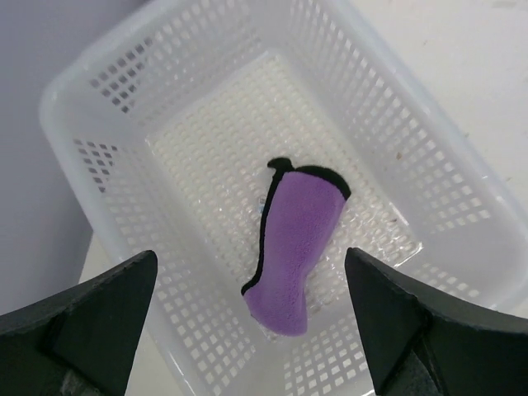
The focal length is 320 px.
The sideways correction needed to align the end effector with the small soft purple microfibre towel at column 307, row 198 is 41 mm right.
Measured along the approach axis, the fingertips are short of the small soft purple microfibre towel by 102 mm.
